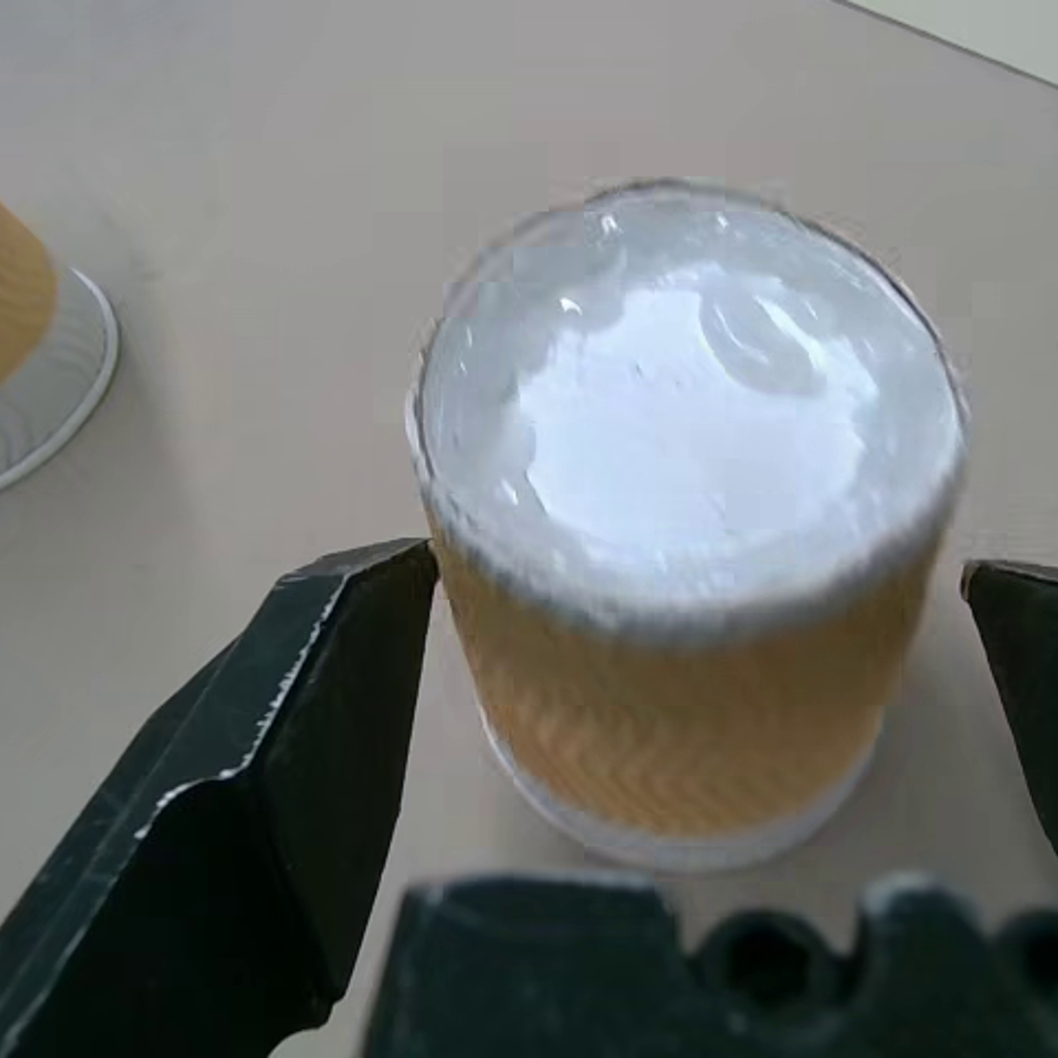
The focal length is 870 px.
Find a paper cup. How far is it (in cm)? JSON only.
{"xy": [686, 413], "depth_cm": 9.8}
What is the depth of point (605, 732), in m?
0.105
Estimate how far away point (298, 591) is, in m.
0.074
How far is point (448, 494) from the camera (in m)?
0.094
